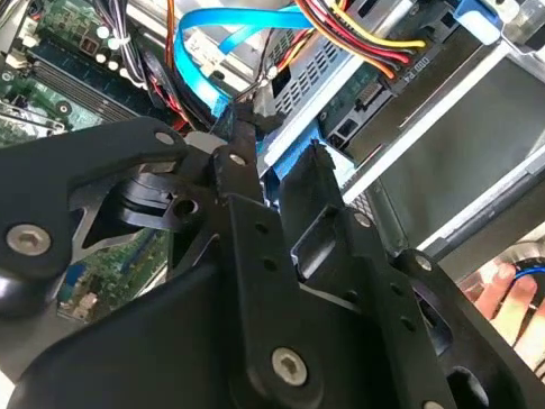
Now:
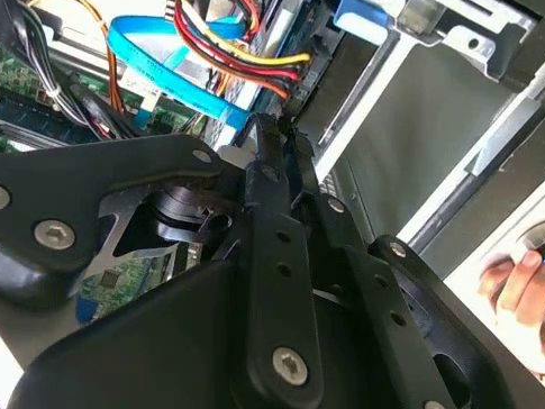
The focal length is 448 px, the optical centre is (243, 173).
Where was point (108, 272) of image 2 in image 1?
hidden
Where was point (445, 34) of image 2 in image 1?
[538, 47]
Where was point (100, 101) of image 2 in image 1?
[160, 60]
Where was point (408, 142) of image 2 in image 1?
[443, 145]
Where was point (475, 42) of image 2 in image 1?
out of view
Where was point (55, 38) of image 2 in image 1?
out of view
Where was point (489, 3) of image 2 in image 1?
out of view
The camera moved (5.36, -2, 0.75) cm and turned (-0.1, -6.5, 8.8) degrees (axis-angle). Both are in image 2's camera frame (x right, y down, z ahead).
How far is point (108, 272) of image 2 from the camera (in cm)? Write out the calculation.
Same point in image 1: hidden, so can't triangulate
Estimated depth ≈ 40.4 cm
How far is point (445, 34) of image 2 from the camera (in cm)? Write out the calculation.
Same point in image 1: (538, 47)
Lens distortion: small
With the camera's turn undone = (538, 47) rotated by (0.1, 6.5, -8.8) degrees = (591, -16)
Shift in x = 591 - 445 = 146 px
Pixels from centre = 591 - 243 = 348 px
Depth = (focal length × move right - pixels from centre × move ahead) / shift = (448 × 5.36 - 348 × 0.75) / 146 = (2401.28 - 261) / 146 = 2140.28 / 146 = 14.7 cm
